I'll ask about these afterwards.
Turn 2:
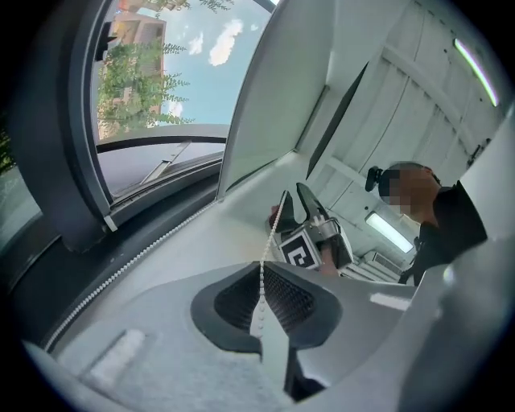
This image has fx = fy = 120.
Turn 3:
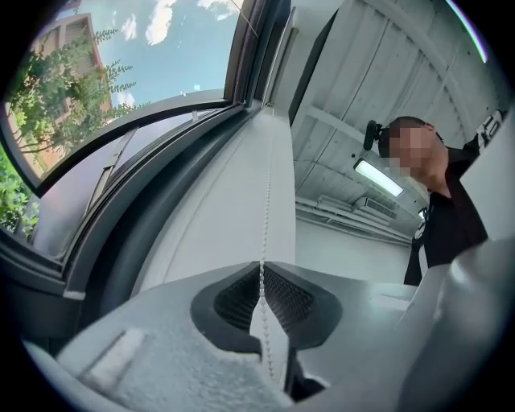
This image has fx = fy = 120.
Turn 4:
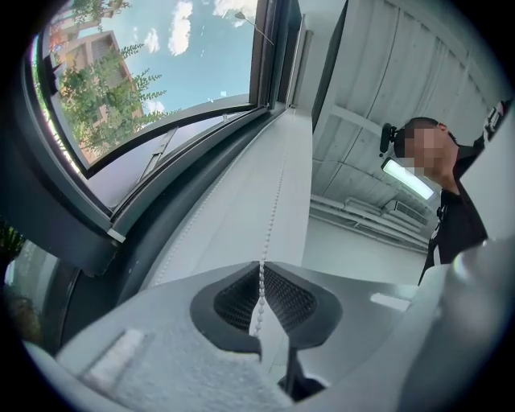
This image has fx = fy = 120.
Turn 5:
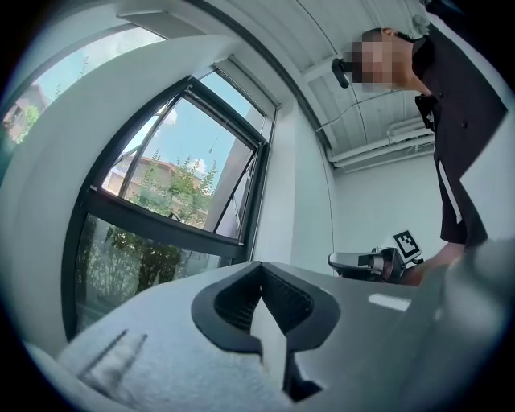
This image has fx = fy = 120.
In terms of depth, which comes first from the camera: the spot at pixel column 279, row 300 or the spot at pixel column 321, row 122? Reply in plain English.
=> Of the spot at pixel column 279, row 300 and the spot at pixel column 321, row 122, the camera is closer to the spot at pixel column 279, row 300.
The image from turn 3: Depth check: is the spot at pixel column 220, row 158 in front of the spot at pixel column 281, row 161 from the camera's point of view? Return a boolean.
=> true
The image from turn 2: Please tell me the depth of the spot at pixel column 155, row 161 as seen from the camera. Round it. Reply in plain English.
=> The distance from the camera to the spot at pixel column 155, row 161 is 10 inches.
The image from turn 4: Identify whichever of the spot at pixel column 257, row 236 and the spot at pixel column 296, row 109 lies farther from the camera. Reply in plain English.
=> Comparing the spot at pixel column 257, row 236 with the spot at pixel column 296, row 109, the object at greater depth is the spot at pixel column 296, row 109.
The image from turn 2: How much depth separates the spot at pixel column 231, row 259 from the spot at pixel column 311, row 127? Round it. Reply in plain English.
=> The spot at pixel column 311, row 127 is farther from the camera than the spot at pixel column 231, row 259 by 32 inches.
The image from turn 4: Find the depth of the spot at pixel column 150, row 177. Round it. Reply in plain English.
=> The z-distance from the camera to the spot at pixel column 150, row 177 is 6 inches.
